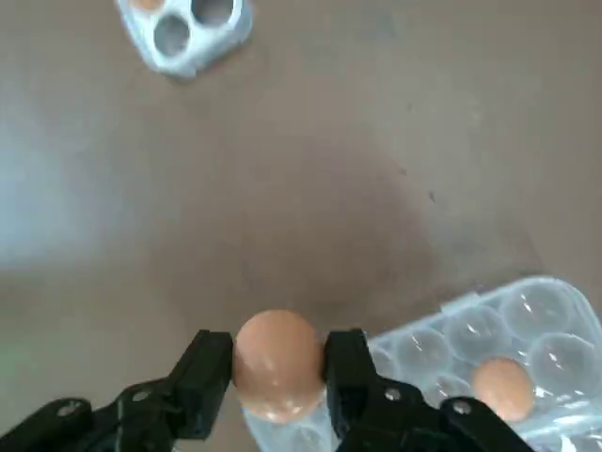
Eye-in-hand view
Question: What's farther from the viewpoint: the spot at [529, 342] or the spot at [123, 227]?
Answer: The spot at [123, 227]

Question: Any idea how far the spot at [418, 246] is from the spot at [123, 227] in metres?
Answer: Approx. 0.306m

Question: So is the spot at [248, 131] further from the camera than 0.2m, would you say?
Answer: Yes

